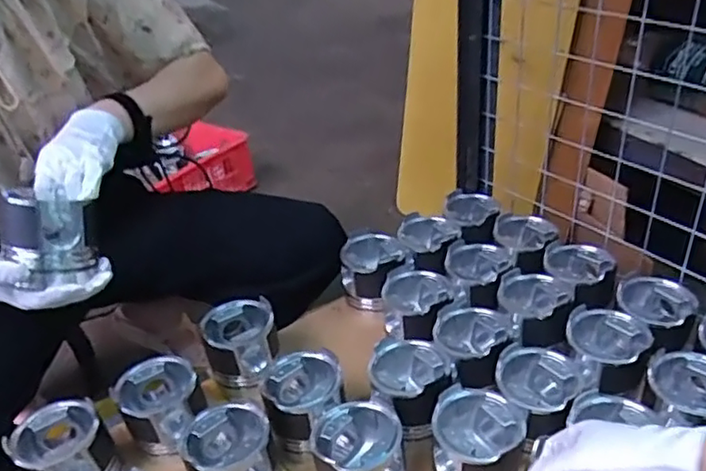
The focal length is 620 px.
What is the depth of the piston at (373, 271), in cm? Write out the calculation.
Edge pixels: (373, 232), (373, 312)
True span ≈ 12.2 cm
Span in the image = 312 - 232 = 80 px
Depth = focal length * true span / span in the image = 620 * 12.2 / 80 = 94.5 cm
